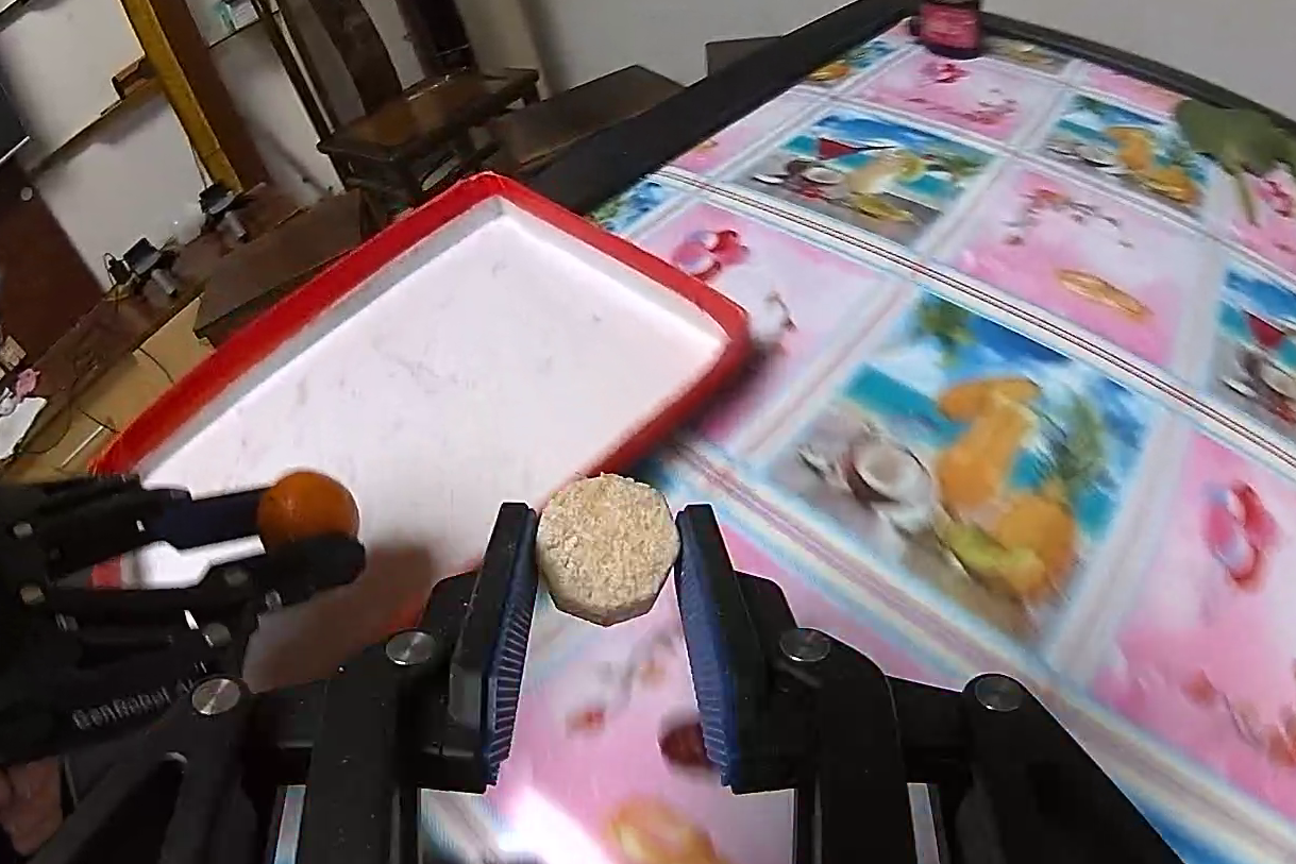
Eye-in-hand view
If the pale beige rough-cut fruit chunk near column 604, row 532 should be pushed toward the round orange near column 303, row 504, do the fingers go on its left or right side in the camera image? right
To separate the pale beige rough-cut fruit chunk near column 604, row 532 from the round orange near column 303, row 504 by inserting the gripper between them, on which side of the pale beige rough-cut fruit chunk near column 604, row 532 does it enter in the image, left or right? left
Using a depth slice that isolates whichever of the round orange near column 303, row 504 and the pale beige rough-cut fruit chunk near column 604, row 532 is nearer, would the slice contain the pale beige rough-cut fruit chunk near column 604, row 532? yes
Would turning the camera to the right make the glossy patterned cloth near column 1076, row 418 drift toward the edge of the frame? no
